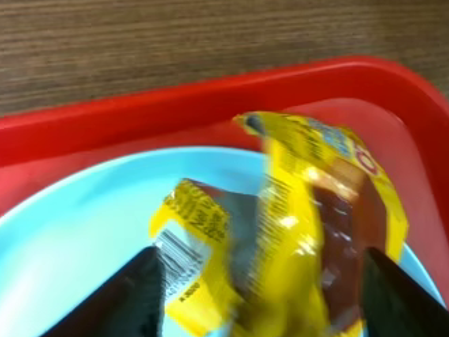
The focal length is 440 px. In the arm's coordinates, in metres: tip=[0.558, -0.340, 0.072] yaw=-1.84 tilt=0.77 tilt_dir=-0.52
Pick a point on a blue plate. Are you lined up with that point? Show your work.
Blue plate: at (52, 249)
Where the gripper would land if lowered straight down: (216, 257)
Gap right in the image ≈ -0.055 m
Gap up in the image ≈ 0.003 m
Image right, in the arm's axes = (cos(yaw), sin(yaw)) = (cos(-1.84), sin(-1.84)) = (-0.266, -0.964)
Image up, in the arm's axes = (-sin(yaw), cos(yaw)) = (0.964, -0.266)
Move = gap right × image right + gap up × image up = -0.055 × (-0.266, -0.964) + 0.003 × (0.964, -0.266) = (0.018, 0.052) m
Goal = tip + move = (0.558, -0.340) + (0.018, 0.052) = (0.576, -0.288) m
Length of the move = √(0.018² + 0.052²) = 0.055 m
Lined up (within 0.02 m)? 0.055 ≥ 0.02, so no
